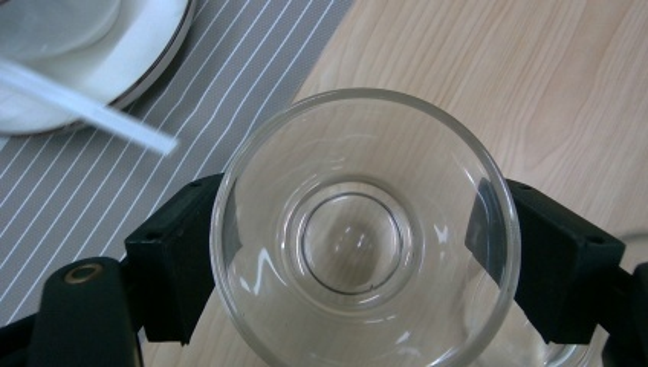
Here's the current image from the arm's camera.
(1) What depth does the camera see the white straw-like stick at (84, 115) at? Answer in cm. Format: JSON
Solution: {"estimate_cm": 17.0}
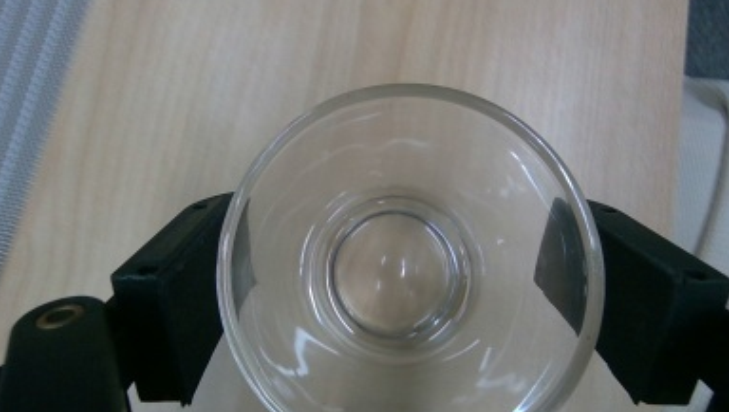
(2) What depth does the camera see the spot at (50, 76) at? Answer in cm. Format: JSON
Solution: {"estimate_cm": 18.5}
